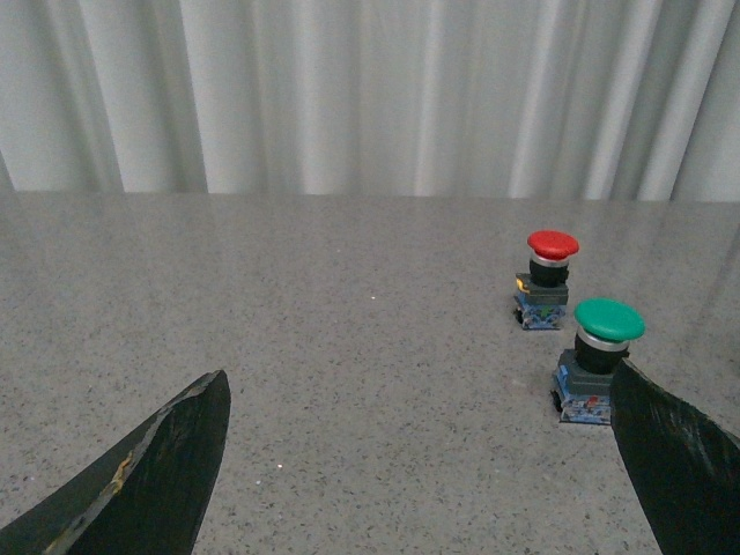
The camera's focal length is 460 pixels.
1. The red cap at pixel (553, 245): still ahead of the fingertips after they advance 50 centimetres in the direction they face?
nope
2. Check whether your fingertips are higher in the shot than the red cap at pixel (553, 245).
Nope.
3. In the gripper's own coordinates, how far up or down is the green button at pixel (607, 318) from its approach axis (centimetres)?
The gripper should go 8.1 centimetres down.
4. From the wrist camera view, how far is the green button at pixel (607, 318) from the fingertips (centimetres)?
Something like 21.0 centimetres.
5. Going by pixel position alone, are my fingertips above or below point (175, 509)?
The fingertips appear above point (175, 509) in the picture.
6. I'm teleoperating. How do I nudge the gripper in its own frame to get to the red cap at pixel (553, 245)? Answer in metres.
Move the gripper 0.132 metres to the right, 0.082 metres down and 0.243 metres forward.
